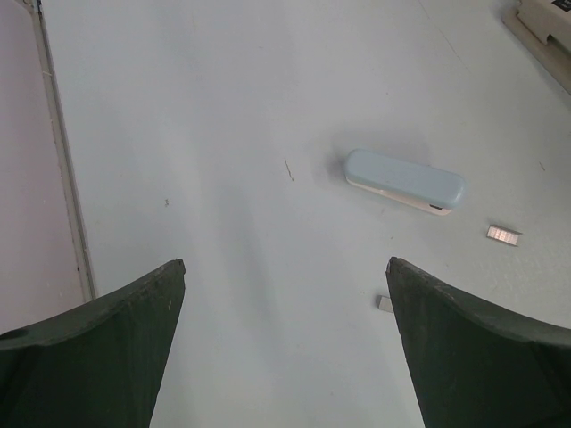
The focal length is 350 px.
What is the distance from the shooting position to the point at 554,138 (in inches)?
12.88

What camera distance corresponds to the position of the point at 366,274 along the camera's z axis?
0.34 metres

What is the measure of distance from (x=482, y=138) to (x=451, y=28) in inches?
4.75

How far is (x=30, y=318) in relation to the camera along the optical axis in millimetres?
346

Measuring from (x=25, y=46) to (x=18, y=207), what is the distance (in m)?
0.21

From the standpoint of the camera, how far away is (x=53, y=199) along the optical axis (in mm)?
414

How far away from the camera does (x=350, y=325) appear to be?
1.120 ft

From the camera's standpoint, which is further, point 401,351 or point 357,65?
point 357,65

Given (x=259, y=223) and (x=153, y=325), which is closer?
(x=153, y=325)

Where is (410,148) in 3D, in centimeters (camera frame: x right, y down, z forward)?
(12.3, -6.9, 35.0)

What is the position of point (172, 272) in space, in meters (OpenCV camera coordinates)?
(-0.044, 0.021, 0.131)

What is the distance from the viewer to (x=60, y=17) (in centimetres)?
43.5

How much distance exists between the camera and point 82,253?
40.3cm

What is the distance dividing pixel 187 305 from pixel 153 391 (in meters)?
0.27

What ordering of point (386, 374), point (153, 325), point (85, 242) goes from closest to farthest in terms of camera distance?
1. point (153, 325)
2. point (386, 374)
3. point (85, 242)

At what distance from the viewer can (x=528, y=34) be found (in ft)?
1.11

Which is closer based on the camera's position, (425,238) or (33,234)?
(425,238)

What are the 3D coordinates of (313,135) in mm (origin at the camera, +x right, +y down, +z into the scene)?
(26, -86, 369)

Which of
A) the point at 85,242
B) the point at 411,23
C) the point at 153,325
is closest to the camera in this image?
the point at 153,325

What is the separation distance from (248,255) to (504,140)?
27.8 centimetres

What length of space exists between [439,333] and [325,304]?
9.96 inches

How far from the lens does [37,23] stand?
1.461 ft

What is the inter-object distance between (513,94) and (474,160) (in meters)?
0.07
